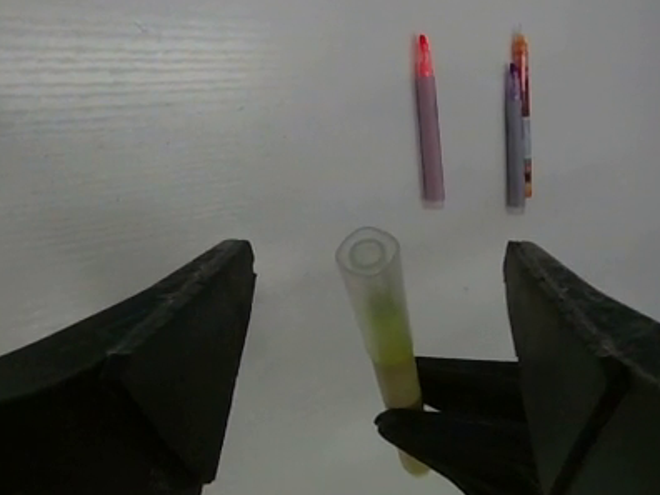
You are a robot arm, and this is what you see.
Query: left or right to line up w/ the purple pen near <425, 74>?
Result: Right.
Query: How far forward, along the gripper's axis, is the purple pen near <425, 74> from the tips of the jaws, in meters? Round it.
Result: 0.21 meters.
